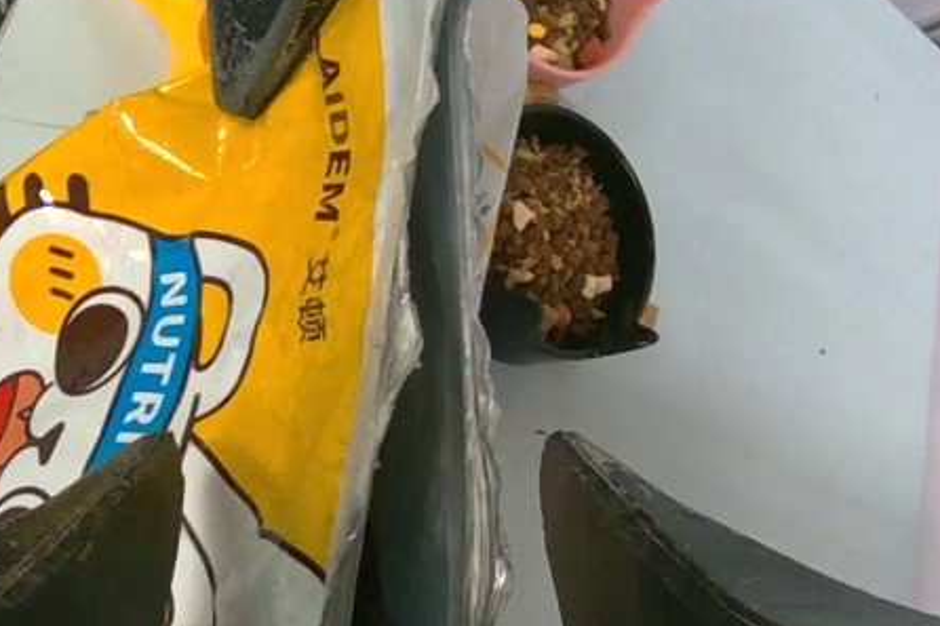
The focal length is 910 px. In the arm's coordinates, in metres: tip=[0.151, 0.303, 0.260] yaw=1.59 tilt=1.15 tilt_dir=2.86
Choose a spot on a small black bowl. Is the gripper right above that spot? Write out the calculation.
Small black bowl: pixel (551, 121)
Where the gripper would land: (360, 448)
Offset right in the image ≈ 0.238 m
Offset up in the image ≈ 0.181 m
Image right, in the arm's axes = (cos(yaw), sin(yaw)) = (cos(1.59), sin(1.59)) = (-0.019, 1.000)
Image up, in the arm's axes = (-sin(yaw), cos(yaw)) = (-1.000, -0.019)
Move = offset right × image right + offset up × image up = 0.238 × (-0.019, 1.000) + 0.181 × (-1.000, -0.019) = (-0.186, 0.235) m
Target = tip + move = (0.151, 0.303) + (-0.186, 0.235) = (-0.035, 0.538) m
Distance to move = √((-0.186)² + 0.235²) = 0.300 m
Lined up (within 0.02 m)? 0.300 ≥ 0.02, so no
